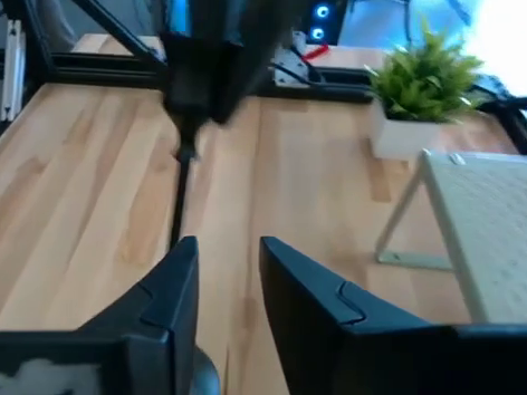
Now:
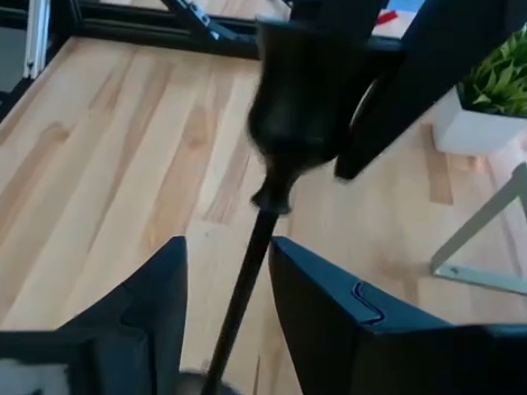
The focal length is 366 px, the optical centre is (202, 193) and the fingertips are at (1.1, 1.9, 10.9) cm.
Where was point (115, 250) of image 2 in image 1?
[92, 264]
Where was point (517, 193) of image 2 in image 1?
[420, 179]
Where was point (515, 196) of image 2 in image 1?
[419, 182]
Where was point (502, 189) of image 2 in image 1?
[412, 178]
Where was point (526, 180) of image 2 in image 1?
[425, 165]
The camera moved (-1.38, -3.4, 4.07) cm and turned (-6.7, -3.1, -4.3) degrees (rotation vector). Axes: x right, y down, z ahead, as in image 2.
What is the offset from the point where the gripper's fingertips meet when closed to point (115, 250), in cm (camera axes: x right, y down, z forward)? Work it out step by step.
Match in image 1: (92, 264)
Lens distortion: small
Corrected for the turn = (92, 264) rotated by (6.7, 3.1, 4.3) degrees = (111, 212)
Disparity in y = 212 − 250 = -38 px
Pixels from centre = 212 − 193 = 19 px
Depth = (focal length × move down − pixels from centre × move ahead) ÷ disparity = (366 × (-3.4) − 19 × 4.07) ÷ (-38) = (-1244.4 − 77.33) ÷ (-38) = -1321.73 ÷ (-38) = 34.8 cm
Right of the camera = (x − centre x) × depth ÷ focal length = (115 − 202) × 34.8 ÷ 366 = -8.3 cm
Down from the camera = (y − centre y) × depth ÷ focal length = (250 − 193) × 34.8 ÷ 366 = 5.4 cm
From the fingertips = (right, down, depth) − fingertips = (-8.3, 5.4, 34.8) − (1.1, 1.9, 10.9) = (-9.4, 3.5, 23.9) cm
Between the fingers? no
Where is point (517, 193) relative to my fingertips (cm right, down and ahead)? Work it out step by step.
Match in image 1: (420, 179)
Lens distortion: small
Corrected for the turn = (420, 179) rotated by (6.7, 3.1, 4.3) degrees = (452, 153)
Disparity in x = 452 − 517 = -65 px
Pixels from centre = 452 − 202 = 250 px
Depth = (focal length × move right − pixels from centre × move ahead) ÷ disparity = (366 × (-1.38) − 250 × 4.07) ÷ (-65) = (-505.08 − 1017.5) ÷ (-65) = -1522.58 ÷ (-65) = 23.4 cm
Right of the camera ≈ 20.5 cm
Down from the camera ≈ 0.0 cm
From the fingertips = (right, down, depth) − fingertips = (20.5, 0.0, 23.4) − (1.1, 1.9, 10.9) = (19.4, -1.9, 12.5) cm
Between the fingers? no
